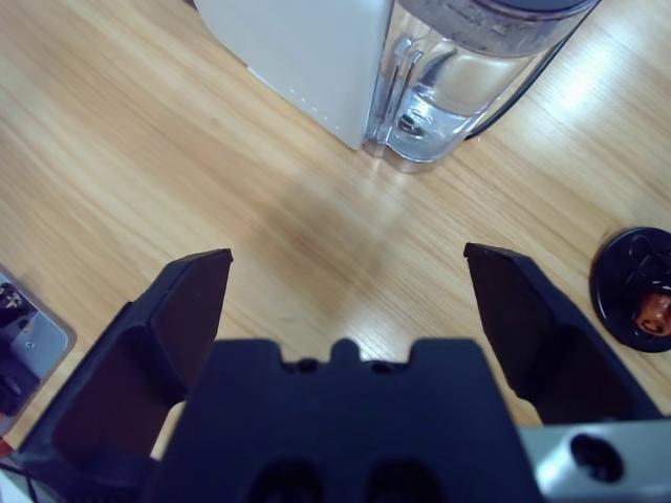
(1) Which has the larger depth value, pixel (352, 62) or pixel (159, 97)?
Solution: The more distant is pixel (159, 97).
(2) Does pixel (646, 326) sit beyond the 200 mm mark from the camera?
Solution: Yes
(3) What's the distance to pixel (473, 217) from the camera position, in millimeters?
Solution: Somewhere near 276 mm.
(4) How far does the camera sit from pixel (523, 175), in millimeters?
Solution: About 281 mm.
(5) Estimate the distance that separates pixel (623, 291) and pixel (473, 217). Use millimeters.
Solution: I get 143 mm.
(6) What's the length of the vector from pixel (46, 59) to pixel (352, 62), in millimeters?
Solution: 308 mm or so.
(7) Please report the distance between the lens and pixel (623, 291). Use millimeters.
Solution: Approximately 265 mm.
